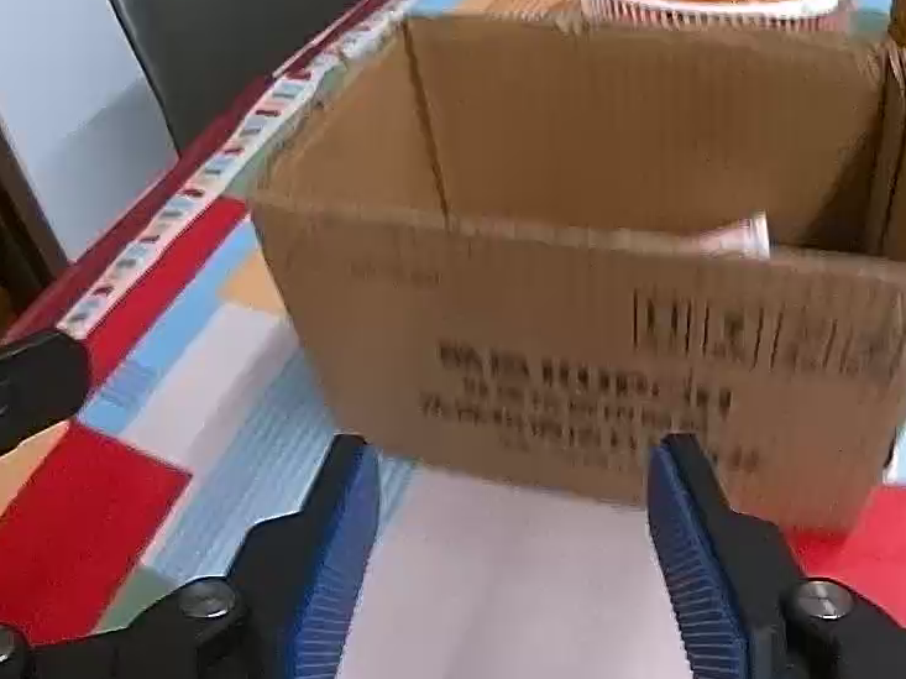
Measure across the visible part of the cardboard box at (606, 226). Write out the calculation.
Actual size ≈ 19.9 cm
Edges: (573, 491), (631, 30)
Size in pixels = √((631 - 573)² + (491 - 30)²) = 465 px
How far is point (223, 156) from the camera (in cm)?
57.3
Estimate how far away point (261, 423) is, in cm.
36.8
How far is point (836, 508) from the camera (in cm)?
26.5
